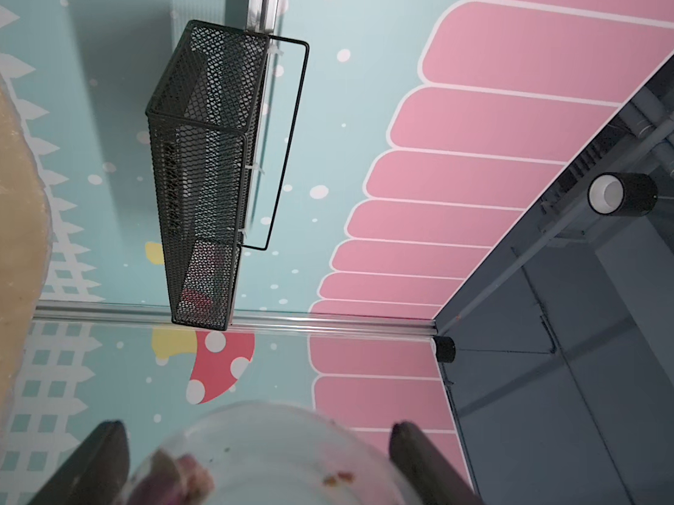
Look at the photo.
At what distance from the camera does pixel column 510, row 107 appear? Roughly is fine.
Answer: about 60 centimetres
dist pixel column 347, row 185 to pixel column 329, row 112? Roughly is fine.
Answer: about 15 centimetres
How far off is pixel column 435, row 147 from whoever took this picture? Roughly is fine.
Answer: about 64 centimetres
Pixel column 195, row 100 is how far from pixel column 510, row 107? Roughly is fine.
Answer: about 45 centimetres
Is pixel column 195, row 100 located more distant from the camera compared to pixel column 566, row 122?
Answer: no
